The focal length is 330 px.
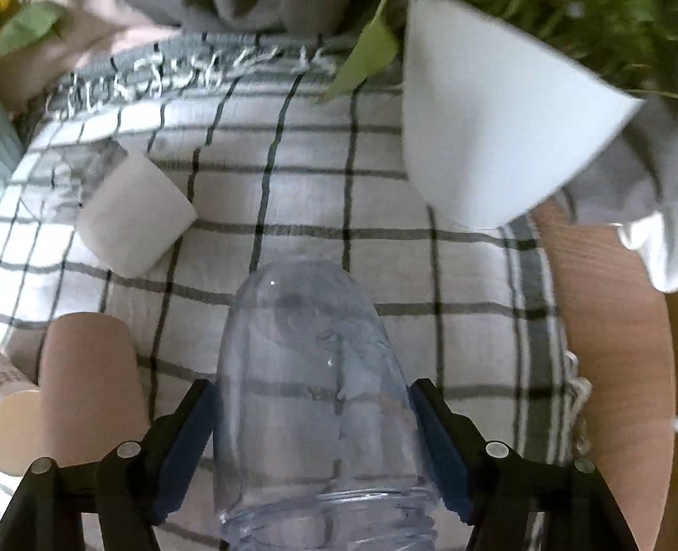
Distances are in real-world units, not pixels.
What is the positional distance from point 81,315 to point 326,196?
180 mm

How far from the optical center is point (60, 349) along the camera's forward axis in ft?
0.41

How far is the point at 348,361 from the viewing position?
97 mm

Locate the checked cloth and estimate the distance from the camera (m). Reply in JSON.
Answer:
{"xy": [440, 272], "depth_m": 0.215}

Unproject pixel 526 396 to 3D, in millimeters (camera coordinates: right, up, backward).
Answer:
(126, -77, -182)

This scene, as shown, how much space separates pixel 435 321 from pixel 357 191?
0.11 metres

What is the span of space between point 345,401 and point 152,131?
0.31 meters

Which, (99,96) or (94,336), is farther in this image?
(99,96)

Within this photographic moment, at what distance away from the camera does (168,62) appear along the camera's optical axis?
0.866 ft

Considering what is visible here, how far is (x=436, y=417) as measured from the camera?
8.5 centimetres

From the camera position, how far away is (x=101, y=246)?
158mm

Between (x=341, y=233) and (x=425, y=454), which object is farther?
(x=341, y=233)

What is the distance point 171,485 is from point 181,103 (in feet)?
1.09

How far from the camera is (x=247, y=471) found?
7.4 cm

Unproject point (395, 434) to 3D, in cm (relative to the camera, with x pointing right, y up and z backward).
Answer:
(1.6, -4.3, -8.2)

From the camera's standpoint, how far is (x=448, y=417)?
0.08 metres

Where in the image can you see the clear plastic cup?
[318,427]

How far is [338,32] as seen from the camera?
0.26 metres

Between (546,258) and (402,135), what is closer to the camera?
(546,258)
